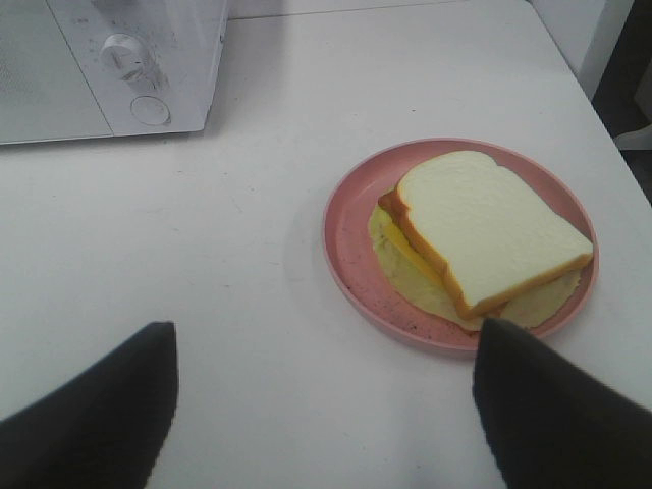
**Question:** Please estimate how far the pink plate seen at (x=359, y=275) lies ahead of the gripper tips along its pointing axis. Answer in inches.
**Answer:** I'd say 10.5 inches.

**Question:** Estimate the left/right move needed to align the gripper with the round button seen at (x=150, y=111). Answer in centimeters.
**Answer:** I'd say 16.1 centimeters to the left.

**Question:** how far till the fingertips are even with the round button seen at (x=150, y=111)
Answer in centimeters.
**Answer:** Around 40.5 centimeters to go.

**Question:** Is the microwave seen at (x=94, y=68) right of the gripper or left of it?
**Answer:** Hmm, left.

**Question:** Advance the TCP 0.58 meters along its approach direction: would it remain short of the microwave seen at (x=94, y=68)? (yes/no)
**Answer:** No

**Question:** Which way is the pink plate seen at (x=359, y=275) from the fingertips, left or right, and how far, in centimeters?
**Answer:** That's 3.2 centimeters to the right.

